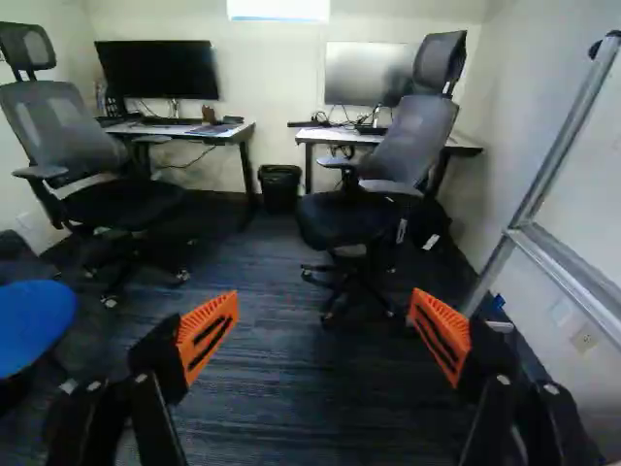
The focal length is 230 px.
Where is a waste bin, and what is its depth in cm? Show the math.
Position in the image: (278, 180)
Opposite edges: (279, 165), (279, 213)
Apparent size = 213 - 165 = 48 px
Physical size ≈ 42.7 cm
Depth = focal length · physical size / apparent size = 230 · 42.7 / 48 = 204.6 cm
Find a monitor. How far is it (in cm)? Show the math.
Position in the image: (141, 68)
Opposite edges: (104, 70), (214, 70)
Apparent size = 214 - 104 = 110 px
Physical size ≈ 78.9 cm
Depth = focal length · physical size / apparent size = 230 · 78.9 / 110 = 165.0 cm
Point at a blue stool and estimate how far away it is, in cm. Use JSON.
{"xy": [50, 298], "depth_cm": 61.2}
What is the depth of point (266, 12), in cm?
157.5
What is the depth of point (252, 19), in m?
1.602
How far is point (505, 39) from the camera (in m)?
1.335
